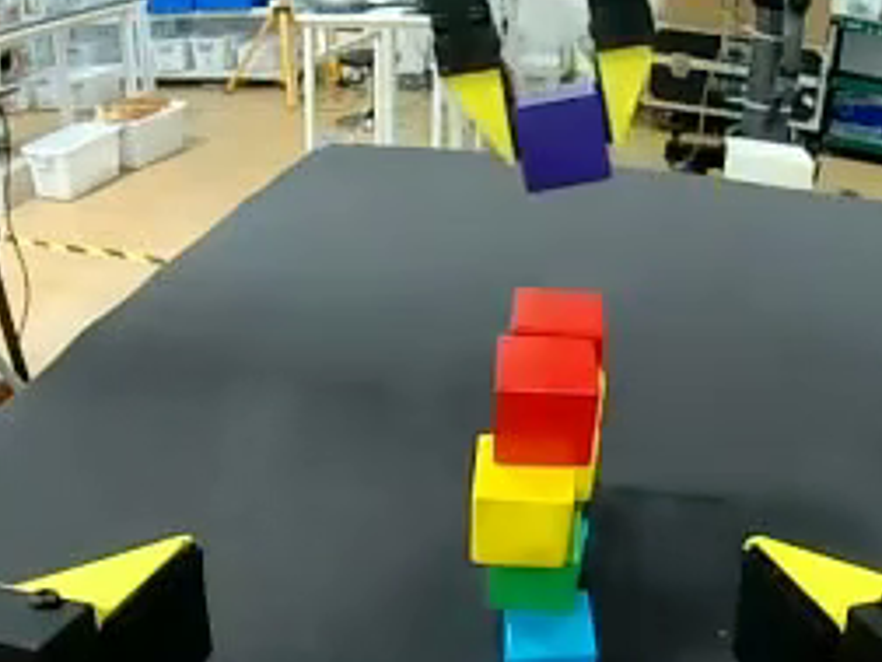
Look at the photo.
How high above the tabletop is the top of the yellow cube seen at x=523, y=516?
0.089 metres

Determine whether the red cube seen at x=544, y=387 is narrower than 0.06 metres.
Yes

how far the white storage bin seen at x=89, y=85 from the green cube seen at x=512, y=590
4.309 metres

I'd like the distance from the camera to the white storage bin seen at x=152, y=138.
3.216 metres

